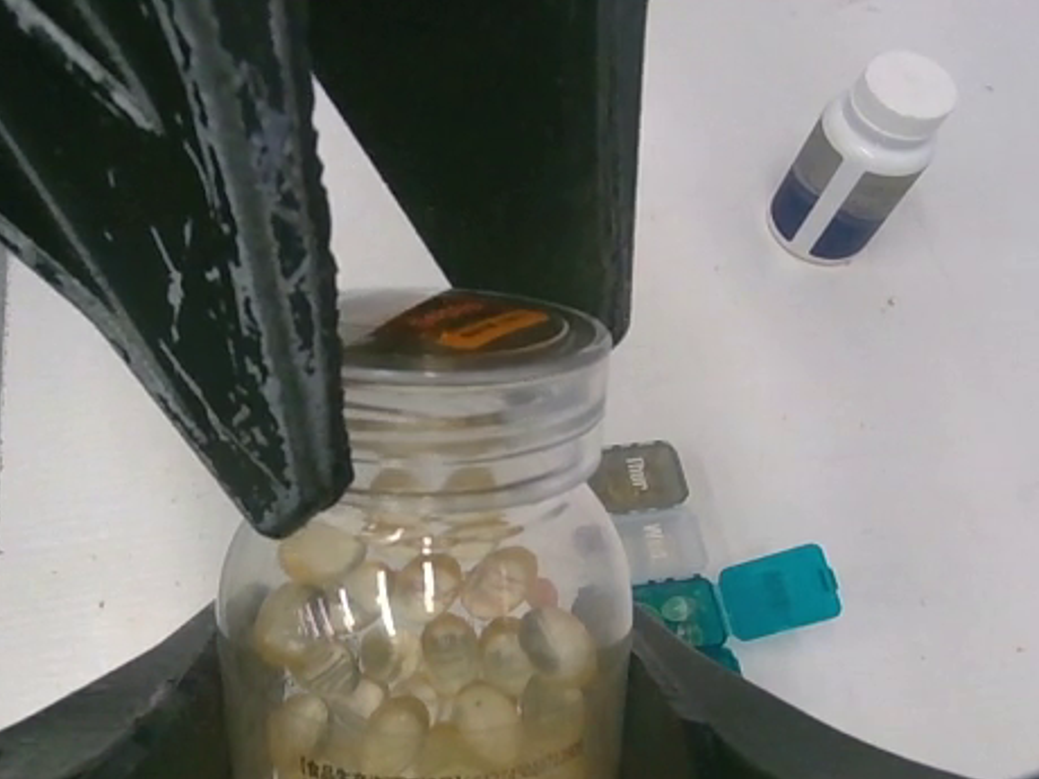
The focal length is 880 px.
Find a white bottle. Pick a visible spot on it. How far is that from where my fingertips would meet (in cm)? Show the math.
Where the fingertips would meet: pixel (428, 600), depth: about 14.9 cm
White bottle: pixel (868, 150), depth: about 36.9 cm
Ahead = object depth - fingertip depth = 36.9 - 14.9 = 22.0 cm
Right of the fingertips: about 18.4 cm
Down from the fingertips: about -16.4 cm
Total distance = sqrt(ahead^2 + right^2 + down^2) = sqrt(22.0^2 + 18.4^2 + (-16.4)^2) = 33.0 cm
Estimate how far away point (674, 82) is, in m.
0.474
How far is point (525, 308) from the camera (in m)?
0.100
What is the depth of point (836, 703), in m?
0.339
